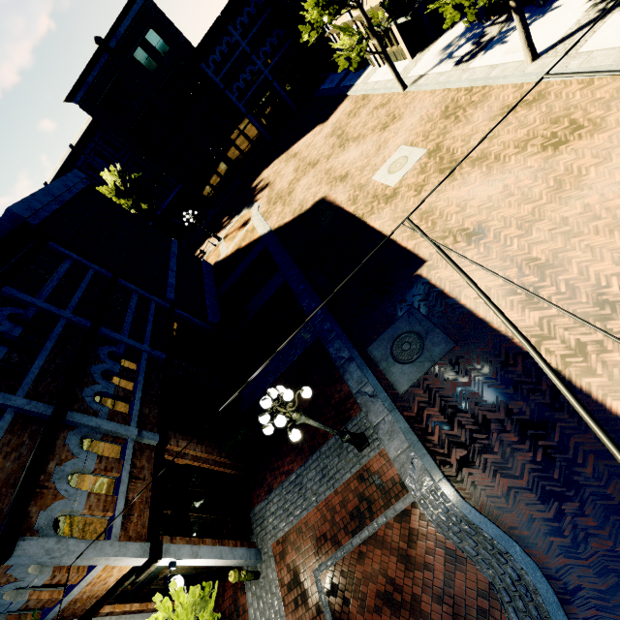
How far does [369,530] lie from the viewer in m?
7.34

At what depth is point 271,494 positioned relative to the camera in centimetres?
980

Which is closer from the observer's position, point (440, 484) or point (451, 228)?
point (440, 484)

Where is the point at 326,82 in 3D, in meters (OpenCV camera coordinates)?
(1.61, -21.53, 29.38)

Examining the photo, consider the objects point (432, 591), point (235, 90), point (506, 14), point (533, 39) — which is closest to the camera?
point (432, 591)

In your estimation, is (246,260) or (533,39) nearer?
(533,39)

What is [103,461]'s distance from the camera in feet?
25.9

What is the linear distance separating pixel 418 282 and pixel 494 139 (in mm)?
6086

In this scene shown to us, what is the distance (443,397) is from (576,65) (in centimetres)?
1162

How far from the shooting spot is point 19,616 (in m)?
6.94

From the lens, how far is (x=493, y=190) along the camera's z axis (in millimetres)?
9992

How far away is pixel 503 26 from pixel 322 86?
64.4 feet

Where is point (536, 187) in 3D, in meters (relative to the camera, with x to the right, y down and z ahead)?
(6.57, -3.56, 9.00)

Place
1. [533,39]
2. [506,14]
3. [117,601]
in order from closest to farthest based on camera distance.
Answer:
1. [117,601]
2. [533,39]
3. [506,14]

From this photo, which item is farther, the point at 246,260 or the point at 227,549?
the point at 246,260

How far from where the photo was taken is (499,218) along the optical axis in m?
9.33

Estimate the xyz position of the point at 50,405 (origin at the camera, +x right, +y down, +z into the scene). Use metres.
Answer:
(-6.57, 2.42, 7.86)

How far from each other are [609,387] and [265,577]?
31.0 feet

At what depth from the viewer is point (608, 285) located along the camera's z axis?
6.66 metres

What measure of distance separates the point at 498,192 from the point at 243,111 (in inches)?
1186

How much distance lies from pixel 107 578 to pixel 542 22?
75.1 feet

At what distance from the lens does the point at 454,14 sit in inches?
406

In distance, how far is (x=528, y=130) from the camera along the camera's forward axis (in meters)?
10.2
